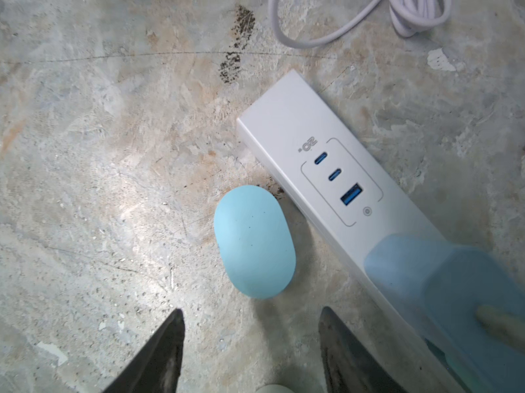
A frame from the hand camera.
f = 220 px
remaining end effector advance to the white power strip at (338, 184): 4.5 centimeters
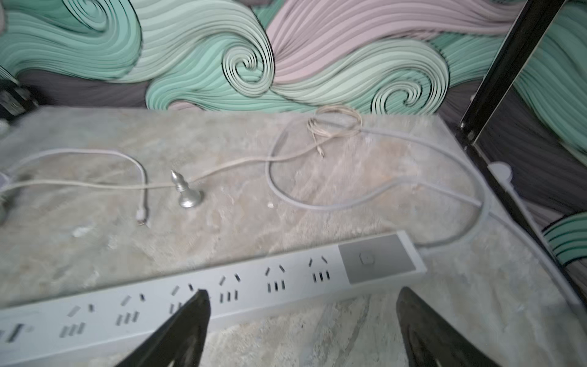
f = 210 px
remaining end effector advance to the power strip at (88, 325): 4.1 centimeters
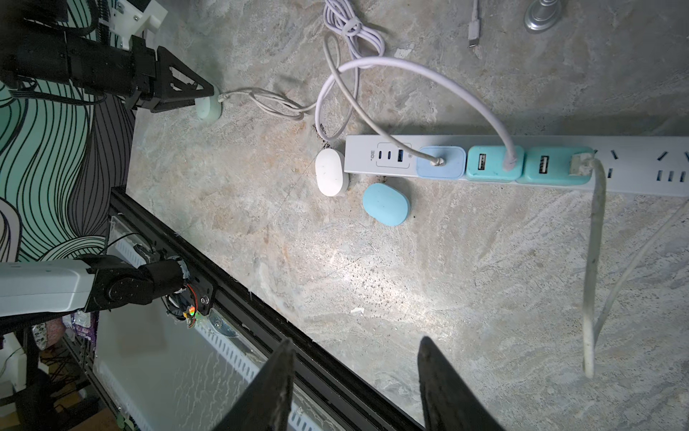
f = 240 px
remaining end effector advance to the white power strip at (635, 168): 13.1 centimeters
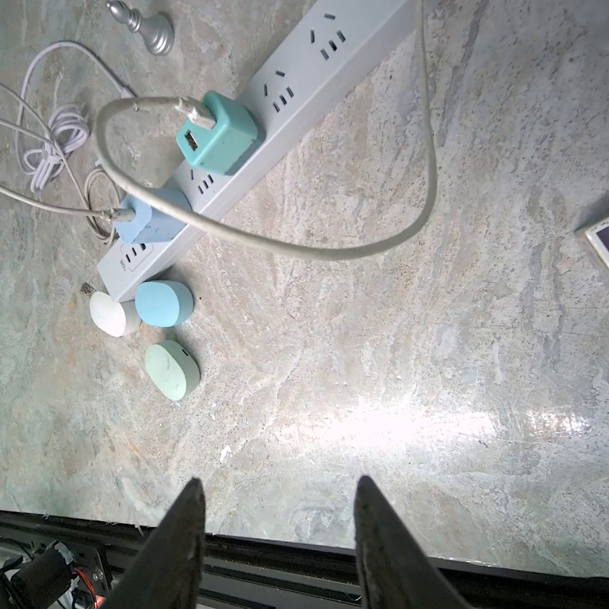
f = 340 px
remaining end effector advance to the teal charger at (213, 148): 17.6 centimeters
